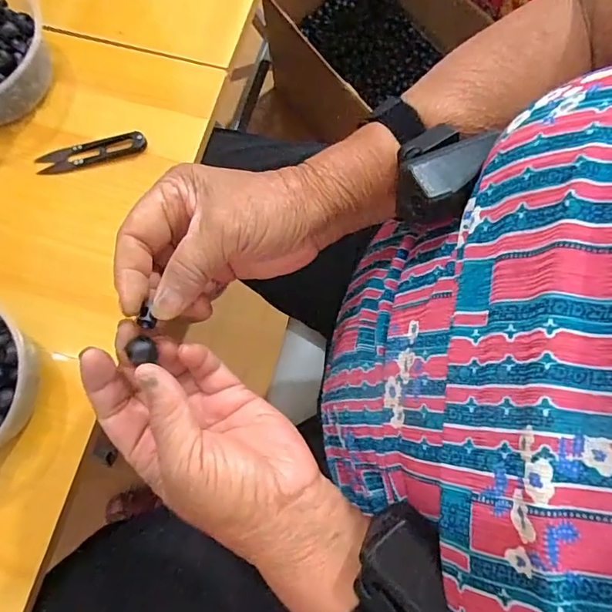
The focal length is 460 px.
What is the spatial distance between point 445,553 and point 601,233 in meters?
0.144

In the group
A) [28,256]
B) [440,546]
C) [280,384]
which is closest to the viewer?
[440,546]

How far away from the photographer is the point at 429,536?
0.676 feet

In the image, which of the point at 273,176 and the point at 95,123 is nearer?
the point at 273,176

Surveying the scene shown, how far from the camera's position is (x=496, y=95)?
0.863 feet

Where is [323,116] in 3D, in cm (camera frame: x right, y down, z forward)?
(3.3, -36.5, 89.0)

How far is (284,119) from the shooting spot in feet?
2.971

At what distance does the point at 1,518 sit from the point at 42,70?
0.391 meters

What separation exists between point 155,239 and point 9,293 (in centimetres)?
23.1

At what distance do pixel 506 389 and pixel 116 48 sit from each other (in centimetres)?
46.8

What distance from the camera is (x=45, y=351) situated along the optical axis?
1.289ft

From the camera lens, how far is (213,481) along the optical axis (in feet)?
0.731

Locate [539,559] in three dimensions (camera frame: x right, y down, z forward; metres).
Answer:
(0.079, 0.085, 0.156)

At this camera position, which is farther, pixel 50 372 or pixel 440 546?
pixel 50 372

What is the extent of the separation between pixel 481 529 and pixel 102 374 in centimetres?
19.8

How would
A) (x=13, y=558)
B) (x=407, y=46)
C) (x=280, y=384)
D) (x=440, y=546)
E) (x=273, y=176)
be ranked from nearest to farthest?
1. (x=440, y=546)
2. (x=273, y=176)
3. (x=13, y=558)
4. (x=280, y=384)
5. (x=407, y=46)

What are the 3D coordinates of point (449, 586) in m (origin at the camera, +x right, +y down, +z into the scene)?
(0.060, 0.118, 0.194)

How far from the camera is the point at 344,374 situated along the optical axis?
320mm

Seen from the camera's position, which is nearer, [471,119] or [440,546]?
[440,546]

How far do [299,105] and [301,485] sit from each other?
0.792 m

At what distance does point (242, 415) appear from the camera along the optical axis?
10.65 inches

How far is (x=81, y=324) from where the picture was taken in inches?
15.63

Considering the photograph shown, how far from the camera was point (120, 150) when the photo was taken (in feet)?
1.393
